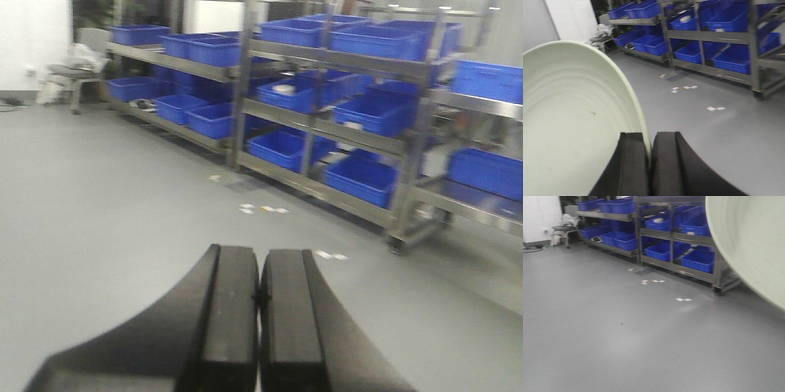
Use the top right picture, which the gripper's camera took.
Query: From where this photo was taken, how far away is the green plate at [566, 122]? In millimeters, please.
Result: 164
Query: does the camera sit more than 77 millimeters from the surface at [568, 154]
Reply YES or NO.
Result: YES
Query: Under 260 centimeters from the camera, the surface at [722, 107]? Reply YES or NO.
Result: YES
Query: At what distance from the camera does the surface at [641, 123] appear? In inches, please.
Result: 4.6
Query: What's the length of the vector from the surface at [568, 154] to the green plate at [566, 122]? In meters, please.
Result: 0.023
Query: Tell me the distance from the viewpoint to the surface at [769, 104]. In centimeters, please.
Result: 191.2
